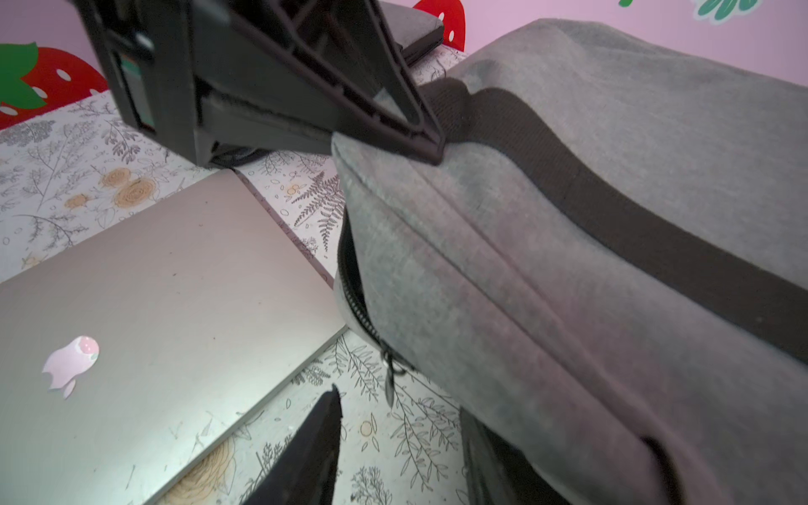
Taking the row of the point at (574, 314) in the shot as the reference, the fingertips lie below it.
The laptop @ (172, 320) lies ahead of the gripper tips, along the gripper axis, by 0.10 m.
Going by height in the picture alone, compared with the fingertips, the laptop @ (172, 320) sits higher.
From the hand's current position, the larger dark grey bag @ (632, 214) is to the right.
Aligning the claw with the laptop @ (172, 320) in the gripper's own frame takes 0.17 m left and 0.05 m down.
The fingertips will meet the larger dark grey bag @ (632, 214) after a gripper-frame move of 0.10 m right, 0.04 m up and 0.06 m forward.
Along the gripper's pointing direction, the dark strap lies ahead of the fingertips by 0.04 m.
